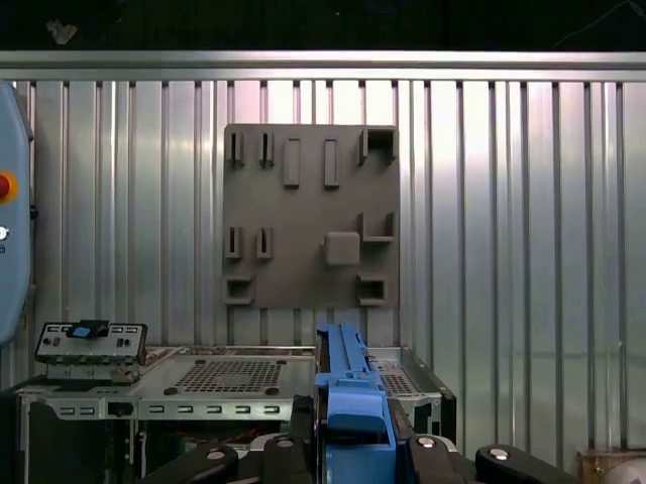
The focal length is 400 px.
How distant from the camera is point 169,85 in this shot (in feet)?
1.571

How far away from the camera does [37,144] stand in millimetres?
474

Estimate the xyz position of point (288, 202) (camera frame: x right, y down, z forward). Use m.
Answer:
(-0.041, -0.053, 0.467)

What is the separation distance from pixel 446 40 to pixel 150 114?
1.170 meters

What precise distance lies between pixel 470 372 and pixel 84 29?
1523mm

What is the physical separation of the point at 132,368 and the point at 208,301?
13.6 centimetres

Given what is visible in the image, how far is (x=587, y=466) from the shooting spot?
1.552 ft

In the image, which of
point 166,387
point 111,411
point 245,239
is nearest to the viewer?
point 111,411

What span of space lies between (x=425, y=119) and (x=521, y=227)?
17.6 centimetres

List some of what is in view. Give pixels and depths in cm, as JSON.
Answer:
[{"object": "grey fixture plate", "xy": [302, 271], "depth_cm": 46.8}]

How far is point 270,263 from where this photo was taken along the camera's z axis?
1.529 ft

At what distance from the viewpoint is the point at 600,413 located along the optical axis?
1.588 ft

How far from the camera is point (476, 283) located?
483mm

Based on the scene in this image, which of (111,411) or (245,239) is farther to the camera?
(245,239)

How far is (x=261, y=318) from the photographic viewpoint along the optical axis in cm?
47.7

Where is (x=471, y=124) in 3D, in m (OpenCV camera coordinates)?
(0.182, -0.150, 0.486)

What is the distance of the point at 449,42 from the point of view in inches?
51.94

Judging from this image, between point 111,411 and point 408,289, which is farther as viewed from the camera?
point 408,289
